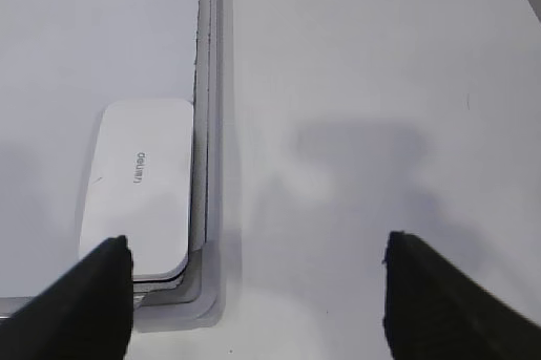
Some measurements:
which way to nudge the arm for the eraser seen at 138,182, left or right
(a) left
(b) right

a

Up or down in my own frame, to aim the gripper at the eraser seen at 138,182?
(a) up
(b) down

b

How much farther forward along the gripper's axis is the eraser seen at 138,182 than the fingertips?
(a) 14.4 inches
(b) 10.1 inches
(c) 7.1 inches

c

